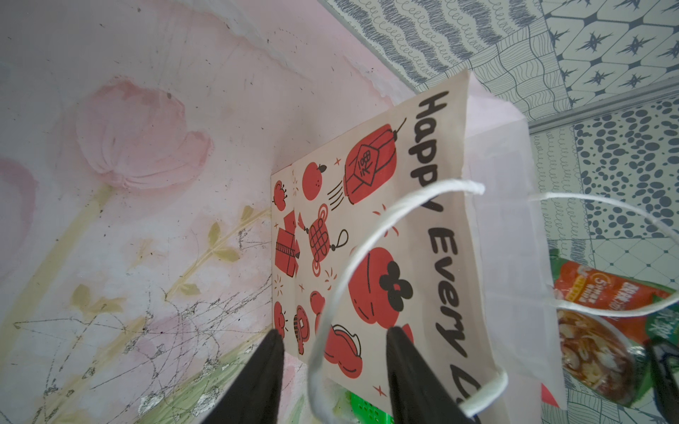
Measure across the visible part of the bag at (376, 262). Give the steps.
True span: about 28.0 cm
Edges: (273, 275), (546, 241)
Span in pixels = sqrt((546 - 273)^2 + (275 - 241)^2) = 275 px
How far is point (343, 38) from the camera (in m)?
0.468
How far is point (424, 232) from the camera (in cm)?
13.7
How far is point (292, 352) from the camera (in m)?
0.263
